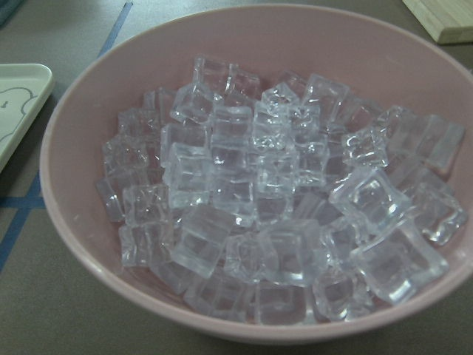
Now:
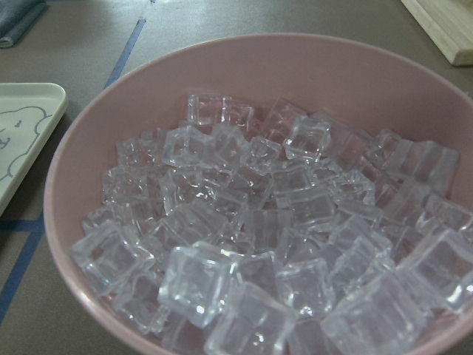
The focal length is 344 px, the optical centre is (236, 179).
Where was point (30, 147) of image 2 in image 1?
[17, 126]
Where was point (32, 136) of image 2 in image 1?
[19, 116]
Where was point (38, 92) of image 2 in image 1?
[24, 73]
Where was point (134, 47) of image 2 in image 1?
[121, 29]
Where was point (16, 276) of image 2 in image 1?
[4, 250]
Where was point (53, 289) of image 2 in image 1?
[42, 261]
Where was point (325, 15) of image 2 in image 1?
out of view
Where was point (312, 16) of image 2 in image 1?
out of view
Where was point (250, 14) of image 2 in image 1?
out of view
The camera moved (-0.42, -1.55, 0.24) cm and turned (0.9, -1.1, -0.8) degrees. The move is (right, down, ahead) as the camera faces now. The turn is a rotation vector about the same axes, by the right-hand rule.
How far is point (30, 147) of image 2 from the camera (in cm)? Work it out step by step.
Match in image 1: (17, 126)
Lens distortion: small
Without the rotation = (17, 126) rotated by (-0.9, 1.1, 0.8) degrees = (27, 129)
Shift in y = 129 - 147 = -18 px
Pixels from centre = 129 - 179 = -50 px
Depth = (focal length × move down - pixels from centre × move ahead) / shift = (344 × (-1.55) - (-50) × 0.24) / (-18) = (-533.2 - (-12)) / (-18) = -521.2 / (-18) = 29.0 cm
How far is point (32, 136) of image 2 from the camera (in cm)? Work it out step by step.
Match in image 1: (19, 116)
Lens distortion: small
Without the rotation = (19, 116) rotated by (-0.9, 1.1, 0.8) degrees = (30, 119)
Shift in y = 119 - 136 = -17 px
Pixels from centre = 119 - 179 = -60 px
Depth = (focal length × move down - pixels from centre × move ahead) / shift = (344 × (-1.55) - (-60) × 0.24) / (-17) = (-533.2 - (-14.4)) / (-17) = -518.8 / (-17) = 30.5 cm
